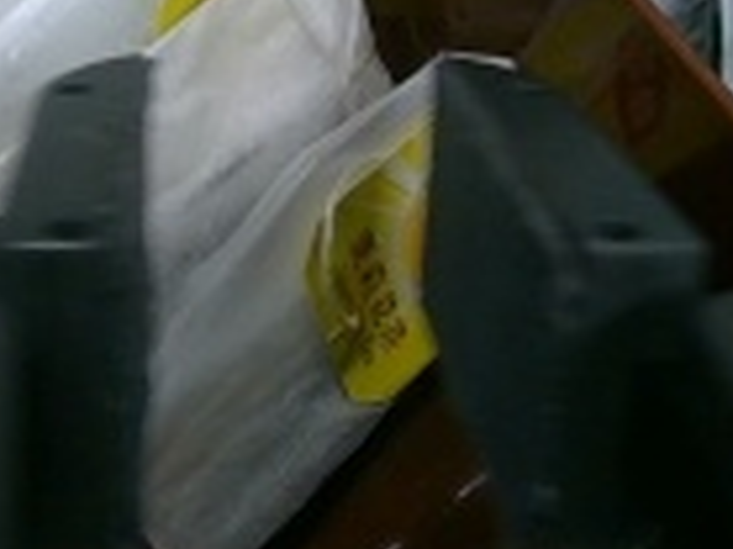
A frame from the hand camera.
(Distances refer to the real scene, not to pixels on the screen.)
How far off is point <408, 250> from point <324, 446>? Reply in plain English. Estimated: 0.021 m.
For this image, determine the depth of point <350, 134>. Reply in plain English. Depth: 0.110 m.
How far off is point <166, 129> from whoever took this picture? Reply in plain English. I'd estimate 0.109 m.
depth of point <282, 541>
Reply in plain English. The camera is 0.123 m from point <282, 541>.
What's the depth of point <408, 250> in this frame? Reply in plain English. Looks like 0.114 m.
